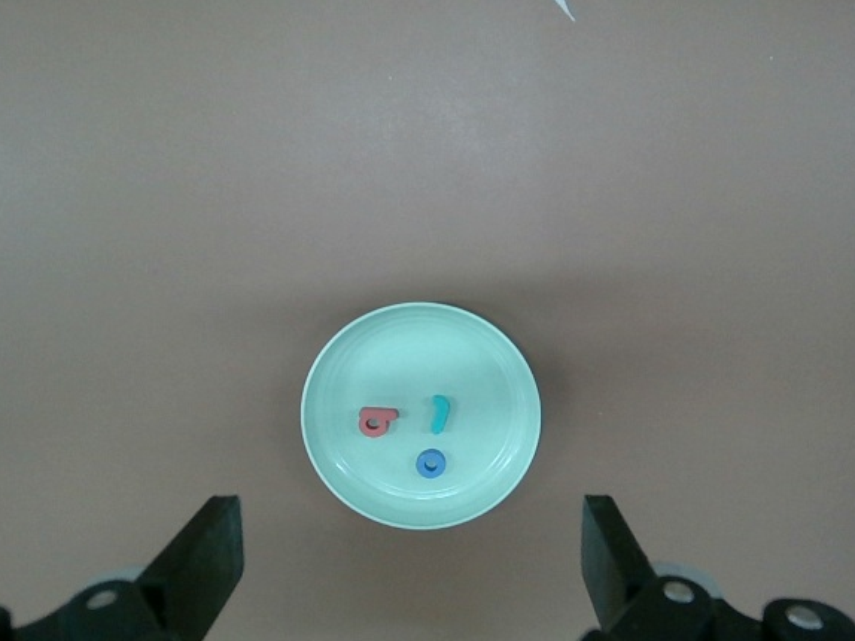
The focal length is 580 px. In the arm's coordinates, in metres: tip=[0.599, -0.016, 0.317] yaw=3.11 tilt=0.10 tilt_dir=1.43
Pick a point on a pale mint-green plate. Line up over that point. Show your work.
Pale mint-green plate: pixel (404, 354)
Where the gripper would land: (441, 290)
Error right in the picture ≈ -0.032 m
Error up in the picture ≈ -0.052 m
Picture right, in the arm's axes = (cos(yaw), sin(yaw)) = (cos(3.11), sin(3.11)) = (-1.000, 0.032)
Picture up, in the arm's axes = (-sin(yaw), cos(yaw)) = (-0.032, -1.000)
Move = error right × picture right + error up × picture up = -0.032 × (-1.000, 0.032) + (-0.052) × (-0.032, -1.000) = (0.034, 0.051) m
New position = tip + move = (0.599, -0.016) + (0.034, 0.051) = (0.633, 0.035) m
Length of the move = √(0.034² + 0.051²) = 0.061 m
Lined up before the move (within 0.02 m)? 0.061 ≥ 0.02, so no
